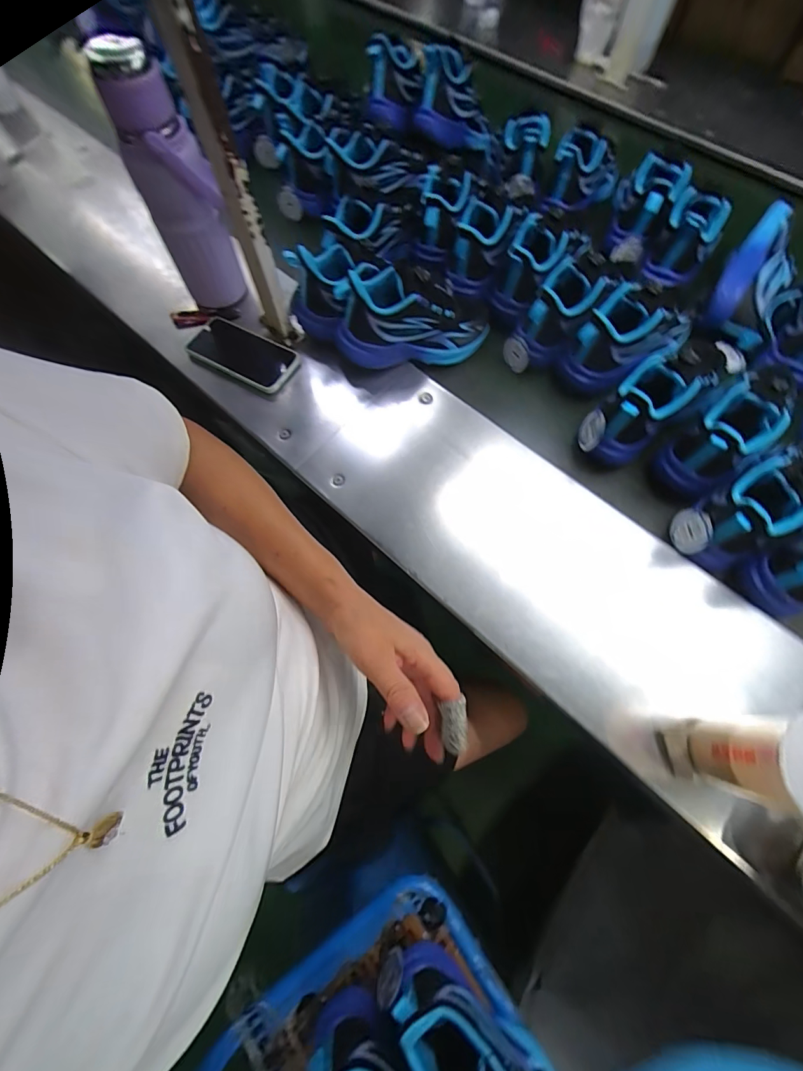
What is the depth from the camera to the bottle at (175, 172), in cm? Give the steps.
Edge pixels: (101, 33), (237, 306)
Actual size across the view ≈ 38.9 cm
Apparent size = √((237 - 101)² + (306 - 33)²) = 305 px
Focal length ≈ 400 px
Depth = focal length · actual size / apparent size = 400 · 38.9 / 305 = 51.0 cm
